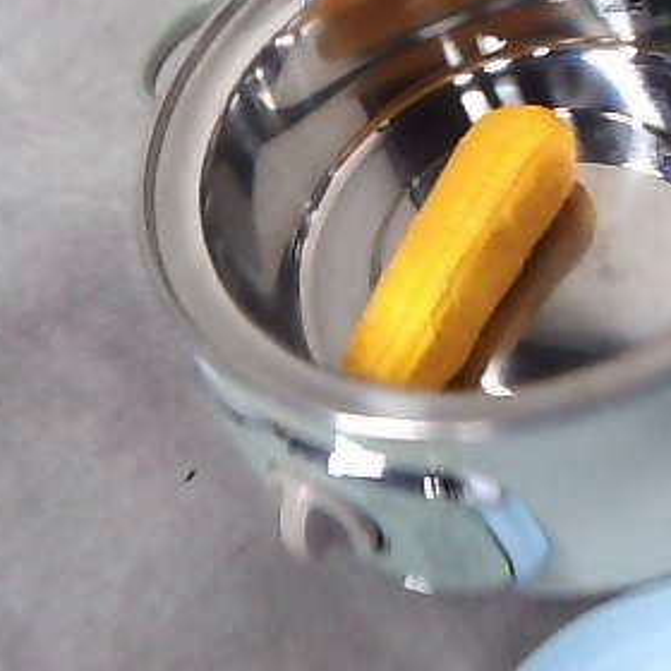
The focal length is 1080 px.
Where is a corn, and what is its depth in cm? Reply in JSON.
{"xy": [466, 248], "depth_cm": 36.3}
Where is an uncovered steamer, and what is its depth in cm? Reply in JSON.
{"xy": [523, 530], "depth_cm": 29.8}
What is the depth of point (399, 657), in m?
0.379
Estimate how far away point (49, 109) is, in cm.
63.1
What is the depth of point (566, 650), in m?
0.339
